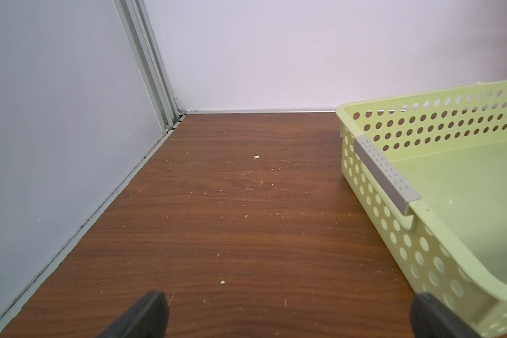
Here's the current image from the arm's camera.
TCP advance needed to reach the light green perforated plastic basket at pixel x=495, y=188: 16.9 centimeters
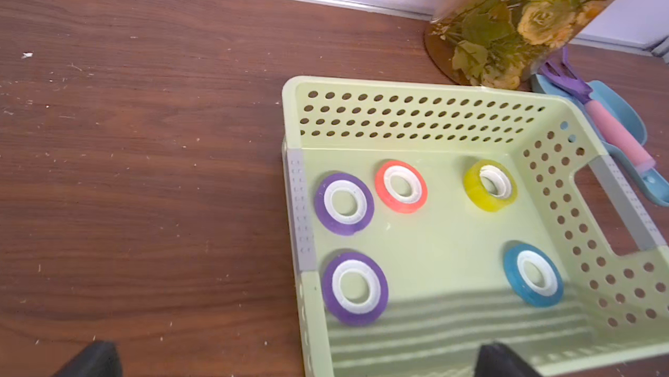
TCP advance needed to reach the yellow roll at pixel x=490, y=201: 22.9 centimeters
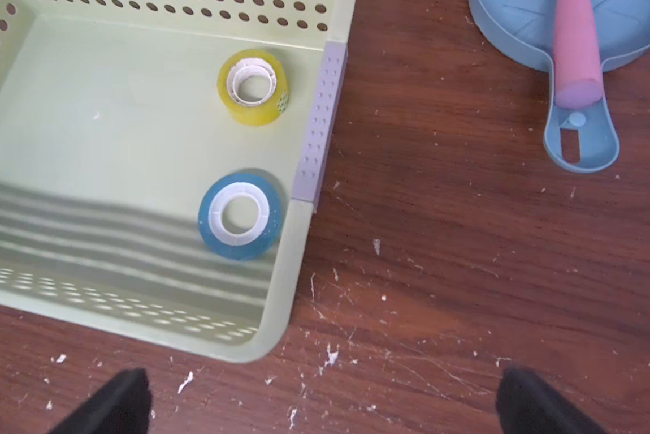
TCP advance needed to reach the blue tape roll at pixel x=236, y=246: 14.1 centimeters
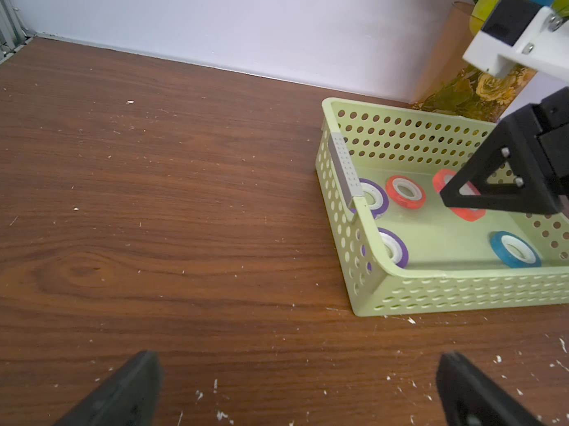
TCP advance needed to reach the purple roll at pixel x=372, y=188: 24.7 centimeters
